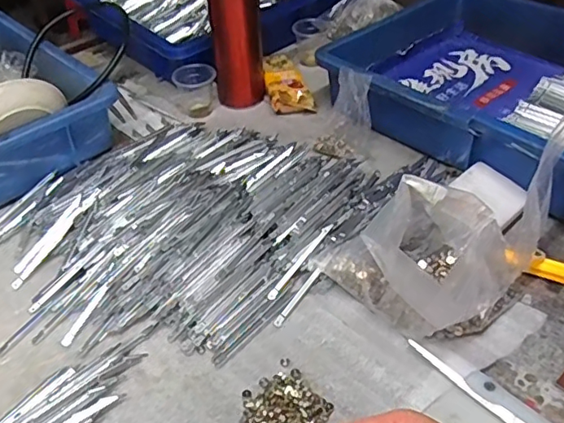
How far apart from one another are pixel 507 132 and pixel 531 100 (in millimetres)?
102

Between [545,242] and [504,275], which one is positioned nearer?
[504,275]

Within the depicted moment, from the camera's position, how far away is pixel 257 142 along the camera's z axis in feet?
1.851

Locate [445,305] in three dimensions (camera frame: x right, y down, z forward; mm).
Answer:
(110, 63, 366)

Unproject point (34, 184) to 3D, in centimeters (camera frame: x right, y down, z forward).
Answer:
(-25.1, -2.8, 54.8)

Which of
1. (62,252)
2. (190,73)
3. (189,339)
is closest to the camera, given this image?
(189,339)

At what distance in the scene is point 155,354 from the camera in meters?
0.412

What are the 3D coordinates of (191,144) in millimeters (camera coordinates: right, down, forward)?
(-96, -71, 571)

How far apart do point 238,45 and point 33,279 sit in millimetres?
336

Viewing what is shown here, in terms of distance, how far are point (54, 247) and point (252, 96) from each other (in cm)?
30.2

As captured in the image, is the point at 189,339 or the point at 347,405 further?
the point at 189,339

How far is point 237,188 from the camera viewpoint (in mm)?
487

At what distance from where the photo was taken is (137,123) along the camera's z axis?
651 millimetres

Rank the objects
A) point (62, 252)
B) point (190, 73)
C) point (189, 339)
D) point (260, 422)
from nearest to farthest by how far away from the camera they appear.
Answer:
1. point (260, 422)
2. point (189, 339)
3. point (62, 252)
4. point (190, 73)

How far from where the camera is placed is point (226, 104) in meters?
0.670

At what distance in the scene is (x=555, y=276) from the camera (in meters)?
0.439

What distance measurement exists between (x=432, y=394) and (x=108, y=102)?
409 mm

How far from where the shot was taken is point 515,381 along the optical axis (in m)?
0.384

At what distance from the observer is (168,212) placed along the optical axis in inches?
18.55

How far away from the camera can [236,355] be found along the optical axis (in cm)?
40.9

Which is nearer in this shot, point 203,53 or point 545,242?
point 545,242

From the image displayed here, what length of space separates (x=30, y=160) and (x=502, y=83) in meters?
0.545

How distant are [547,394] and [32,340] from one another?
38.2 cm
